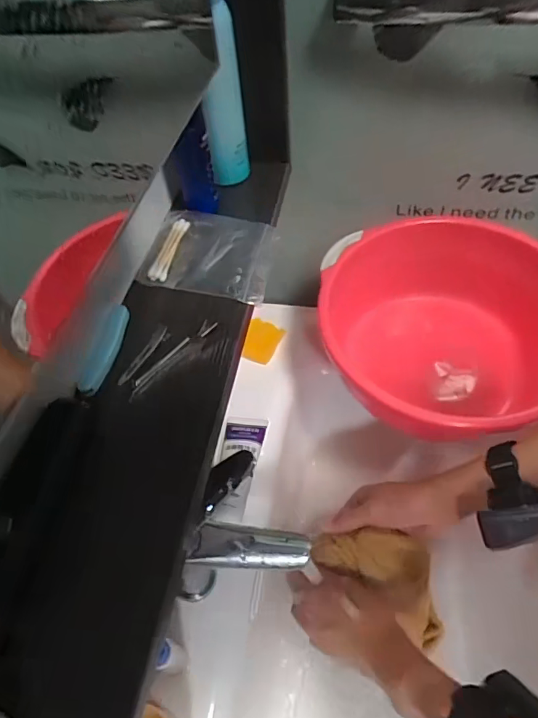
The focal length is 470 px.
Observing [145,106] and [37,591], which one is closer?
[37,591]

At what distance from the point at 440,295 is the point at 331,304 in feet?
0.499

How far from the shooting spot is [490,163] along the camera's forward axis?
1.847 feet

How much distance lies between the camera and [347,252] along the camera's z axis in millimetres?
590

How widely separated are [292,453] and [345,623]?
28.8 centimetres

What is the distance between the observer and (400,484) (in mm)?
478

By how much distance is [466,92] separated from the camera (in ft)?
1.662

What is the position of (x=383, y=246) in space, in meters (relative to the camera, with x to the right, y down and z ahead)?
(0.146, -0.144, 0.594)

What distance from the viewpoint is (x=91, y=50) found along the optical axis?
19.25 inches

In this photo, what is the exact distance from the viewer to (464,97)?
20.14 inches

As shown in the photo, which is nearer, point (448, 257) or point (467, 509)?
point (467, 509)

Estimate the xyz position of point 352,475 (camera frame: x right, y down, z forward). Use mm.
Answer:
(124, 172, 685)

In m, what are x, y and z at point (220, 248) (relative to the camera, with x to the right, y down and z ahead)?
(-0.042, -0.096, 0.402)

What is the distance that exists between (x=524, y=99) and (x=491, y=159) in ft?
0.233

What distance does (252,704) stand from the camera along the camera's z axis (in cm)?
52.8

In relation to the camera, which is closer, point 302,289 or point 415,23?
point 415,23

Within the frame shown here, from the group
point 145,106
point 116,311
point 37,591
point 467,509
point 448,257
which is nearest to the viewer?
point 37,591

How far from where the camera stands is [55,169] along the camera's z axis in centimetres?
67.9

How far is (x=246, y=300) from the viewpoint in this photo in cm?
37.2

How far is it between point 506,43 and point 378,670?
58.4cm

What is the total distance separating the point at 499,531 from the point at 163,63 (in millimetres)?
553

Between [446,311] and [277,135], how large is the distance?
314mm

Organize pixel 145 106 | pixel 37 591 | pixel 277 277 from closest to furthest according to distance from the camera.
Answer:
pixel 37 591, pixel 145 106, pixel 277 277
